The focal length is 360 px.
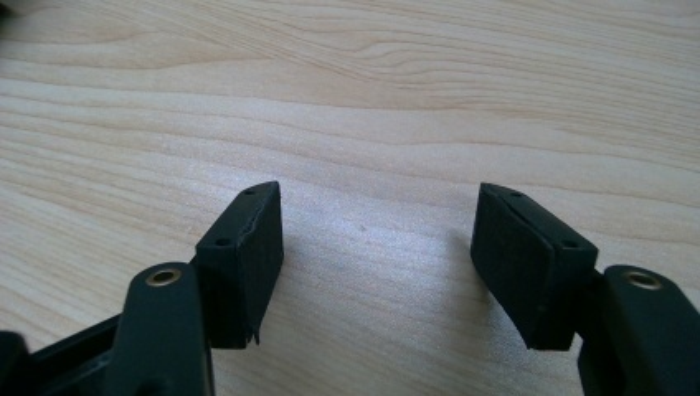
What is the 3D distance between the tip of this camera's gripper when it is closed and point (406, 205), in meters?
0.01

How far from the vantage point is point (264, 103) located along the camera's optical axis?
13.6 cm

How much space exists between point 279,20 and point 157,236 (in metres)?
0.11

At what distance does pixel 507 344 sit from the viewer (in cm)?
9.4

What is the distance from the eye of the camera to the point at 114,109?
5.28 inches

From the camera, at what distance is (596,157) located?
0.408 feet

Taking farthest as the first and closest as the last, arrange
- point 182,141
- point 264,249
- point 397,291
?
point 182,141, point 397,291, point 264,249

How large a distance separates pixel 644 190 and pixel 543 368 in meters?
0.07

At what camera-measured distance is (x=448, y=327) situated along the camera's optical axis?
96 mm

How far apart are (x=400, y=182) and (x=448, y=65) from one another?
61 mm

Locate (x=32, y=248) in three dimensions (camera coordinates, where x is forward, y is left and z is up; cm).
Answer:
(10.7, 9.5, -1.5)

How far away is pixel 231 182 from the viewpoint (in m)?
0.12

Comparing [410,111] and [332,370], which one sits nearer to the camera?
[332,370]

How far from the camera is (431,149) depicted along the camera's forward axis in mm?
126

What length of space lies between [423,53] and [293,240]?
0.10 meters

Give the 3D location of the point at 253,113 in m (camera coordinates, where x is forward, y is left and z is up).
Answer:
(0.133, 0.036, 0.032)

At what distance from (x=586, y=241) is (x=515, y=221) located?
13 mm

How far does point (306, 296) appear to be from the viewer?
10.0cm

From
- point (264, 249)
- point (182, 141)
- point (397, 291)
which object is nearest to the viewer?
point (264, 249)

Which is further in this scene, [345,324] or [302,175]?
[302,175]

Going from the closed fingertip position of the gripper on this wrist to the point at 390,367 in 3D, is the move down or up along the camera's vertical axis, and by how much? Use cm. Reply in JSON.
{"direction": "down", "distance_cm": 3.7}

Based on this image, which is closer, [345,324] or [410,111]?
[345,324]

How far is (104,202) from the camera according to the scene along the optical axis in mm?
115

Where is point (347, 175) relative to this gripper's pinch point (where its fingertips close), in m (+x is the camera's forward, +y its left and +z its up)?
(0.008, 0.009, 0.014)

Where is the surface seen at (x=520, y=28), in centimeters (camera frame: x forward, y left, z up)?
(15.9, -7.6, 7.5)

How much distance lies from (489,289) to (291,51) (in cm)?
11.9

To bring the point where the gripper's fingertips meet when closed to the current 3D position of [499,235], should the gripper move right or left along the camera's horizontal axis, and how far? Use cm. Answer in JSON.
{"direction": "right", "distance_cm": 2.4}
